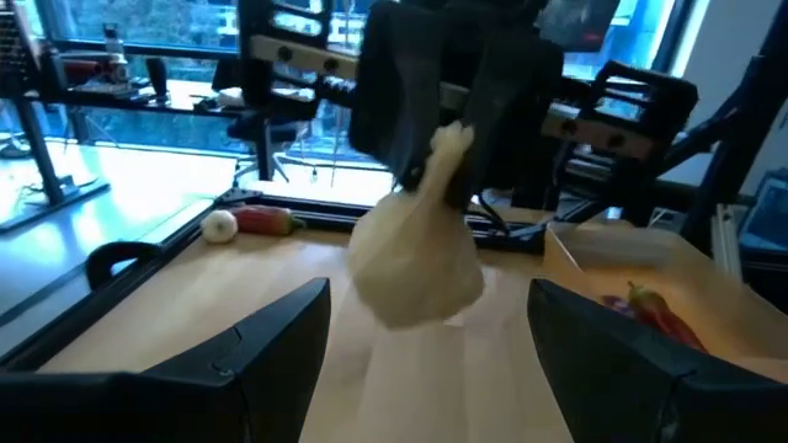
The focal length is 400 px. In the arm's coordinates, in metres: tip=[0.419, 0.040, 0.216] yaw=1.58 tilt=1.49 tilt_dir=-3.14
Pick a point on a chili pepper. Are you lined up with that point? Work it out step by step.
Chili pepper: pixel (655, 314)
Going straight down, the gripper lands: below the image
Gap right in the image ≈ 0.287 m
Gap up in the image ≈ 0.266 m
Image right, in the arm's axes = (cos(yaw), sin(yaw)) = (cos(1.58), sin(1.58)) = (-0.009, 1.000)
Image up, in the arm's axes = (-sin(yaw), cos(yaw)) = (-1.000, -0.009)
Move = gap right * image right + gap up * image up = 0.287 * (-0.009, 1.000) + 0.266 * (-1.000, -0.009) = (-0.269, 0.285) m
Target = tip + move = (0.419, 0.040) + (-0.269, 0.285) = (0.150, 0.325) m
Length of the move = sqrt((-0.269)^2 + 0.285^2) = 0.392 m
Lined up (within 0.02 m)? 0.392 >= 0.02, so no
